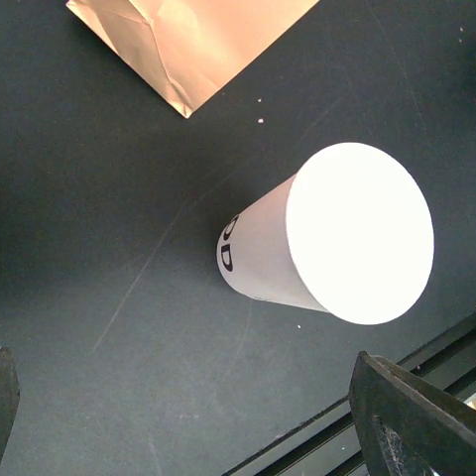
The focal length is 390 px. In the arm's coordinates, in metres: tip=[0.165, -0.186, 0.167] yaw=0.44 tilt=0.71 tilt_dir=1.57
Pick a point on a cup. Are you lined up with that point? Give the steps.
Cup: at (336, 242)
Going straight down, the gripper lands at: (98, 338)
Offset right in the picture ≈ 0.093 m
Offset up in the picture ≈ 0.048 m
Picture right, in the arm's axes = (cos(yaw), sin(yaw)) = (cos(0.44), sin(0.44)) = (0.905, 0.426)
Picture up, in the arm's axes = (-sin(yaw), cos(yaw)) = (-0.426, 0.905)
Move = offset right · picture right + offset up · picture up = 0.093 · (0.905, 0.426) + 0.048 · (-0.426, 0.905) = (0.064, 0.083) m
Goal = tip + move = (0.165, -0.186) + (0.064, 0.083) = (0.229, -0.103) m
Length of the move = √(0.064² + 0.083²) = 0.105 m
Lined up (within 0.02 m)? 0.105 ≥ 0.02, so no
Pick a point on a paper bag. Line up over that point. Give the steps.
Paper bag: at (186, 47)
Going straight down, the gripper lands at: (98, 338)
Offset right in the picture ≈ 0.033 m
Offset up in the picture ≈ 0.167 m
Picture right, in the arm's axes = (cos(yaw), sin(yaw)) = (cos(0.44), sin(0.44)) = (0.905, 0.426)
Picture up, in the arm's axes = (-sin(yaw), cos(yaw)) = (-0.426, 0.905)
Move = offset right · picture right + offset up · picture up = 0.033 · (0.905, 0.426) + 0.167 · (-0.426, 0.905) = (-0.041, 0.165) m
Goal = tip + move = (0.165, -0.186) + (-0.041, 0.165) = (0.124, -0.021) m
Length of the move = √((-0.041)² + 0.165²) = 0.170 m
Lined up before moving (within 0.02 m)? 0.170 ≥ 0.02, so no
